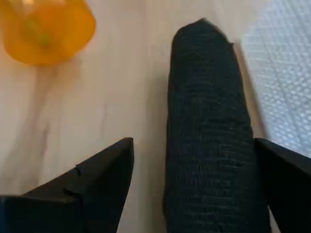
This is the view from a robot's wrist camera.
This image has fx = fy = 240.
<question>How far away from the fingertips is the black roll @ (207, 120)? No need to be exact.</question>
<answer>2 cm.</answer>
